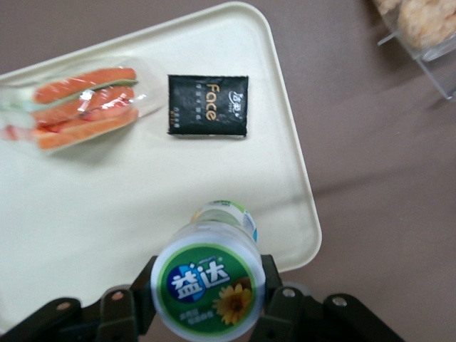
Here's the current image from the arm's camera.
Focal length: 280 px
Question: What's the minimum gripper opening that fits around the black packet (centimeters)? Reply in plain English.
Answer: My estimate is 7.0 cm.

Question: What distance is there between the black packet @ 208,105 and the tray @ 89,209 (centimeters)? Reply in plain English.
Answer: Around 17.3 cm.

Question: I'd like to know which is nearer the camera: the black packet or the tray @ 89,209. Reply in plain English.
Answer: That's the black packet.

